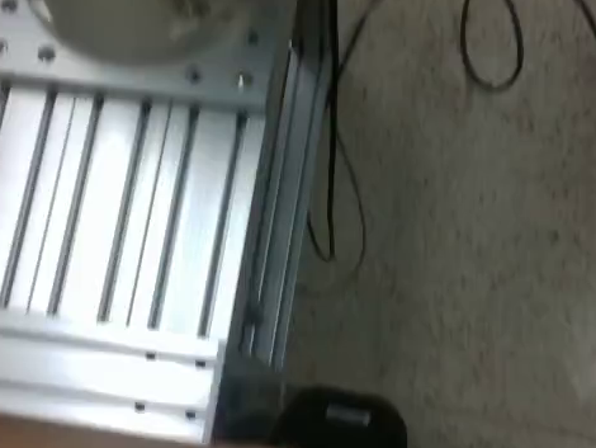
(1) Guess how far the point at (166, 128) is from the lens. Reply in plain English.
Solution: The distance from the camera to the point at (166, 128) is 47 cm.
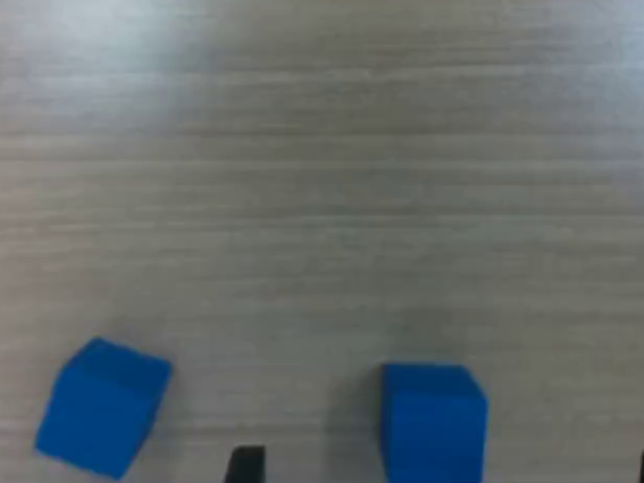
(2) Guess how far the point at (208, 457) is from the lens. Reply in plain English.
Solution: The distance from the camera to the point at (208, 457) is 20 cm.
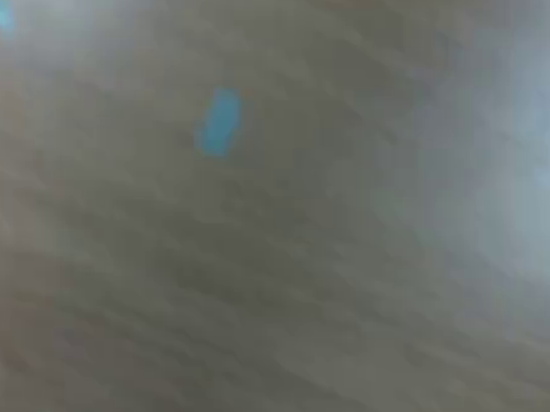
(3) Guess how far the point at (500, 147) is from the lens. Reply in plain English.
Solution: The distance from the camera to the point at (500, 147) is 31 cm.
